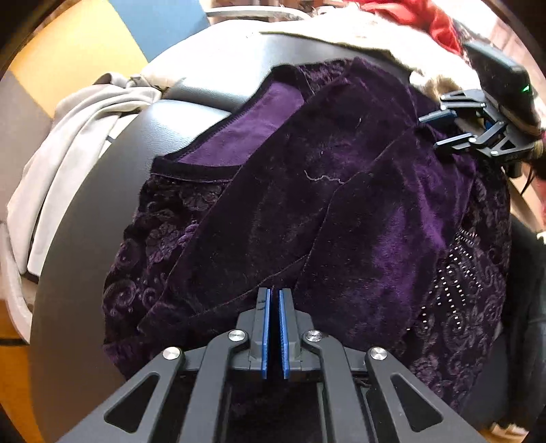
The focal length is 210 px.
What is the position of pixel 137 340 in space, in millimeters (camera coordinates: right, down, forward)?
(-99, 76, 115)

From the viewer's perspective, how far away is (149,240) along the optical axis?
13.8cm

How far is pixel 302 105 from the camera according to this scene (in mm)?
179

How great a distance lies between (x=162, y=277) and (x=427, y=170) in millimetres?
245

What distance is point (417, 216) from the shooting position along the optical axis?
0.450 ft

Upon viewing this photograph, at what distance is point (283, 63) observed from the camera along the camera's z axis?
20.9 centimetres

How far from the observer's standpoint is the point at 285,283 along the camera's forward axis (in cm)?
12.9

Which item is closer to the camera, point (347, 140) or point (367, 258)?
point (367, 258)

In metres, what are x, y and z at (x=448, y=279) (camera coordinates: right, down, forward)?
(0.140, 0.034, 0.121)

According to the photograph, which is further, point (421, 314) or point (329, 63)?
point (329, 63)

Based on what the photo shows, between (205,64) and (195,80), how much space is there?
0.060m

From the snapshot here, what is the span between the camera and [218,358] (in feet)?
0.204

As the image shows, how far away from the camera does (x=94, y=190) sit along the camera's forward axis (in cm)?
18.2

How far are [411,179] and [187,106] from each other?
10.18 inches

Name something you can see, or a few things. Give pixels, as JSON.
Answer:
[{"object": "pale cloth", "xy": [358, 30]}, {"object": "dark tabletop", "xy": [85, 238]}]

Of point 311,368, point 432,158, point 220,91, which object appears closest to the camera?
point 311,368

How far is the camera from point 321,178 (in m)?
0.155

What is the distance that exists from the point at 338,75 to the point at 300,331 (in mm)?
299
